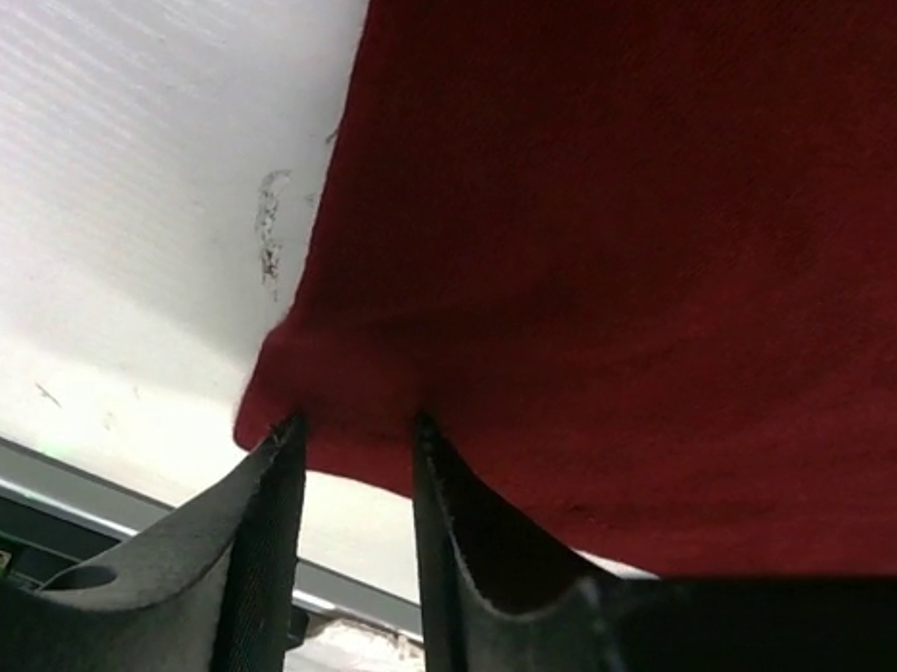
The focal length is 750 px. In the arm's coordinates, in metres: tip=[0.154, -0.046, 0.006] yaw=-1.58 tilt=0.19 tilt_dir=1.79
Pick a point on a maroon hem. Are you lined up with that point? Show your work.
Maroon hem: at (670, 201)
Spot straight below the gripper: (358, 440)
Offset right in the picture ≈ 0.041 m
Offset up in the picture ≈ 0.072 m
Picture right, in the arm's axes = (cos(yaw), sin(yaw)) = (cos(-1.58), sin(-1.58)) = (-0.009, -1.000)
Picture up, in the arm's axes = (-sin(yaw), cos(yaw)) = (1.000, -0.009)
Move = offset right * picture right + offset up * picture up = 0.041 * (-0.009, -1.000) + 0.072 * (1.000, -0.009) = (0.072, -0.042) m
Target = tip + move = (0.154, -0.046) + (0.072, -0.042) = (0.226, -0.088) m
Length of the move = sqrt(0.072^2 + (-0.042)^2) = 0.083 m
Lined up (within 0.02 m)? 0.083 >= 0.02, so no
